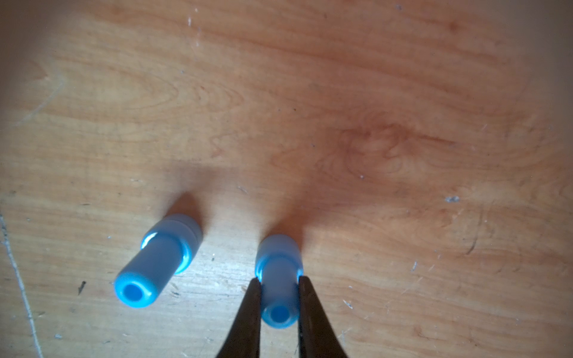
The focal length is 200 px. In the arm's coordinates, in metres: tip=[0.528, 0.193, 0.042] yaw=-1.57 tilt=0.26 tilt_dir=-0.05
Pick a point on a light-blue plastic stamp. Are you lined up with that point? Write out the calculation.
Light-blue plastic stamp: at (279, 257)
Spot straight below the gripper: (282, 289)
Offset right in the picture ~ -0.001 m
Offset up in the picture ~ 0.012 m
Picture right, in the arm's axes = (cos(yaw), sin(yaw)) = (cos(-1.57), sin(-1.57)) = (0.001, -1.000)
Picture up, in the arm's axes = (-sin(yaw), cos(yaw)) = (1.000, 0.001)
Move = offset right * picture right + offset up * picture up = -0.001 * (0.001, -1.000) + 0.012 * (1.000, 0.001) = (0.012, 0.001) m
New position = tip + move = (0.528, 0.193) + (0.012, 0.001) = (0.540, 0.194) m
Distance to move = sqrt(0.012**2 + 0.001**2) = 0.012 m
Lined up (within 0.02 m)? 0.012 < 0.02, so yes
